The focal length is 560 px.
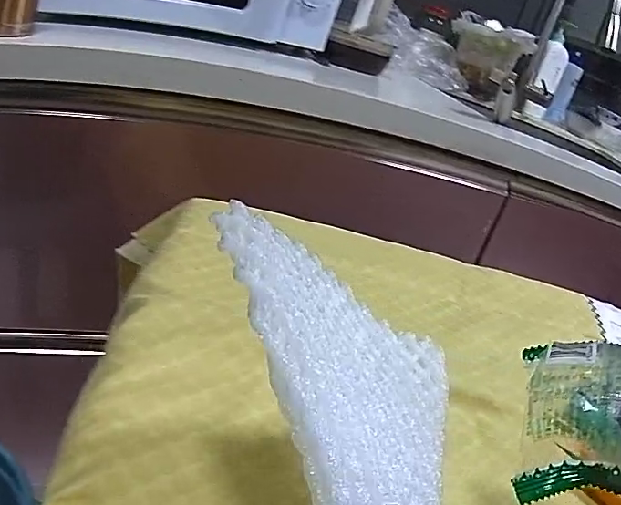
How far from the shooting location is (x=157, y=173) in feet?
2.020

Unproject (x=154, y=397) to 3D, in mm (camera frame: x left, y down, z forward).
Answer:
(70, 62, 238)

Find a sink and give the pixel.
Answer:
(592, 149)

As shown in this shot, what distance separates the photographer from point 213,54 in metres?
0.638

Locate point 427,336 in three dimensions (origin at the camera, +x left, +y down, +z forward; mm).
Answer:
(-75, 53, 353)

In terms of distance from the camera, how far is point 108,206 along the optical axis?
24.19 inches

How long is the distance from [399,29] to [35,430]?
0.988m

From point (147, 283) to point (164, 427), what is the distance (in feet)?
0.368

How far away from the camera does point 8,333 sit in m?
0.639

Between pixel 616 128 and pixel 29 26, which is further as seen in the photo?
pixel 616 128

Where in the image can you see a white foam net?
[342,377]

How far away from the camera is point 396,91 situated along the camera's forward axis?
2.510 ft

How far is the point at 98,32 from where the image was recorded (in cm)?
63.1

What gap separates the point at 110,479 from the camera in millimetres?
191

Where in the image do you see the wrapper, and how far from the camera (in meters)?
(579,405), 0.165 meters

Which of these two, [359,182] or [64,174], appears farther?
[359,182]

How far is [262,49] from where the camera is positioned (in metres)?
0.791

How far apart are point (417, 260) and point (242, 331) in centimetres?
19.5

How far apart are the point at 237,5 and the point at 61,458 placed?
0.678m

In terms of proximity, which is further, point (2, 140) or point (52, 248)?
point (52, 248)
